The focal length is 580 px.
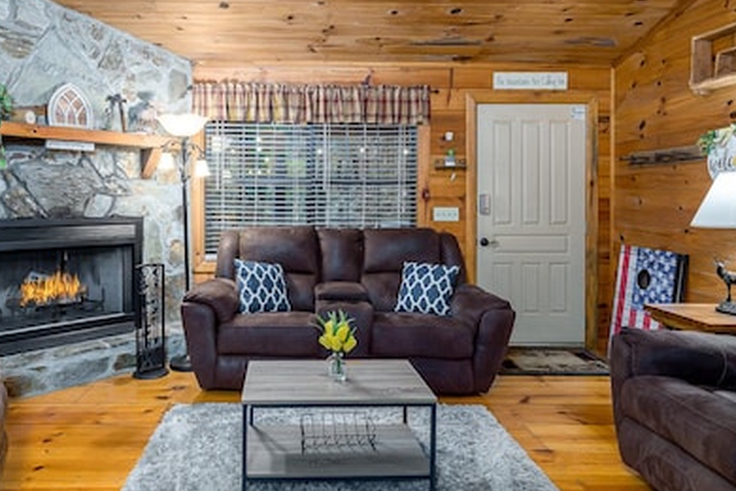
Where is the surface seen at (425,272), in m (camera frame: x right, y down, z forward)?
(0.39, 0.18, 4.11)

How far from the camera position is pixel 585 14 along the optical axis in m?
4.04

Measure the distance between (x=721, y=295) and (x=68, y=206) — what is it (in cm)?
419

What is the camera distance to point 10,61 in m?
3.41

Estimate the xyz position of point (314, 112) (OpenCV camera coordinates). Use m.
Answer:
(-0.45, -1.10, 4.67)

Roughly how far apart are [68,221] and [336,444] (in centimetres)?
238

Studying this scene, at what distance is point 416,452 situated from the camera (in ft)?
8.70

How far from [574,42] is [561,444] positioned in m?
2.98

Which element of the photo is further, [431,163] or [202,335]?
[431,163]

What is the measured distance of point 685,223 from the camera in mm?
3976

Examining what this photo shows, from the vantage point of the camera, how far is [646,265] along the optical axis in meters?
4.31

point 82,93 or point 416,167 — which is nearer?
point 82,93

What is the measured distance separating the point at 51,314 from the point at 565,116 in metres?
4.24

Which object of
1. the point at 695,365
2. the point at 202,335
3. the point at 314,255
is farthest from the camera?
the point at 314,255

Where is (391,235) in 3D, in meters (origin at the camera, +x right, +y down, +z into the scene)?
(0.17, -0.09, 4.45)

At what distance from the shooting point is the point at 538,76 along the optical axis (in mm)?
4815

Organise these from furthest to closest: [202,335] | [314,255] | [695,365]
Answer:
[314,255] > [202,335] > [695,365]

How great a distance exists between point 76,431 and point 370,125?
3.08 m

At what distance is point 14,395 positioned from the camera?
351 cm

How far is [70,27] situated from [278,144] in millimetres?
1761

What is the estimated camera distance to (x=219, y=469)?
8.75 feet

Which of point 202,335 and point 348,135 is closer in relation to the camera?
point 202,335

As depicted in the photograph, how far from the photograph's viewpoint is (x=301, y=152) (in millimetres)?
4808
